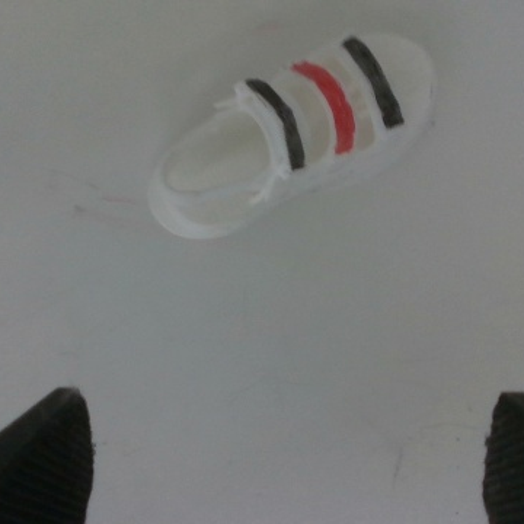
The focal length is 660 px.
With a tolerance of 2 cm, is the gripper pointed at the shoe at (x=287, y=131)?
No
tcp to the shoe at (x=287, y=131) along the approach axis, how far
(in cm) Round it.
15 cm
